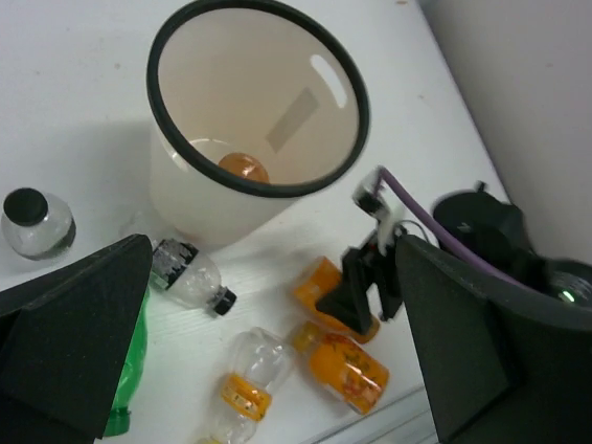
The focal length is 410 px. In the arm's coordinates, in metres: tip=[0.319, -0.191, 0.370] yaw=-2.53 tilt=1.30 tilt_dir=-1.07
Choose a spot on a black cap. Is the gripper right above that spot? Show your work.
Black cap: at (26, 205)
Spot straight below the gripper: (169, 329)
Offset right in the image ≈ -0.139 m
Offset up in the image ≈ 0.085 m
Image right, in the arm's axes = (cos(yaw), sin(yaw)) = (cos(-2.53), sin(-2.53)) = (-0.819, -0.574)
Image up, in the arm's axes = (-sin(yaw), cos(yaw)) = (0.574, -0.819)
Move = offset right · image right + offset up · image up = -0.139 · (-0.819, -0.574) + 0.085 · (0.574, -0.819) = (0.163, 0.010) m
Target = tip + move = (0.319, -0.191) + (0.163, 0.010) = (0.482, -0.181) m
Distance to move = √(0.163² + 0.010²) = 0.163 m
Lined up (within 0.02 m)? 0.163 ≥ 0.02, so no
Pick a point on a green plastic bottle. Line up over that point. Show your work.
Green plastic bottle: at (133, 368)
Spot straight below the gripper: (169, 329)
Offset right in the image ≈ -0.036 m
Offset up in the image ≈ -0.042 m
Image right, in the arm's axes = (cos(yaw), sin(yaw)) = (cos(-2.53), sin(-2.53)) = (-0.819, -0.574)
Image up, in the arm's axes = (-sin(yaw), cos(yaw)) = (0.574, -0.819)
Move = offset right · image right + offset up · image up = -0.036 · (-0.819, -0.574) + (-0.042) · (0.574, -0.819) = (0.005, 0.055) m
Target = tip + move = (0.319, -0.191) + (0.005, 0.055) = (0.324, -0.136) m
Distance to move = √(0.005² + 0.055²) = 0.055 m
Lined up before moving (within 0.02 m)? 0.055 ≥ 0.02, so no
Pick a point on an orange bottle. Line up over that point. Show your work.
Orange bottle: at (321, 276)
Spot straight below the gripper: (169, 329)
Offset right in the image ≈ 0.169 m
Offset up in the image ≈ 0.061 m
Image right, in the arm's axes = (cos(yaw), sin(yaw)) = (cos(-2.53), sin(-2.53)) = (-0.819, -0.574)
Image up, in the arm's axes = (-sin(yaw), cos(yaw)) = (0.574, -0.819)
Move = offset right · image right + offset up · image up = 0.169 · (-0.819, -0.574) + 0.061 · (0.574, -0.819) = (-0.103, -0.147) m
Target = tip + move = (0.319, -0.191) + (-0.103, -0.147) = (0.216, -0.338) m
Distance to move = √((-0.103)² + (-0.147)²) = 0.179 m
Lined up before moving (within 0.02 m)? 0.179 ≥ 0.02, so no
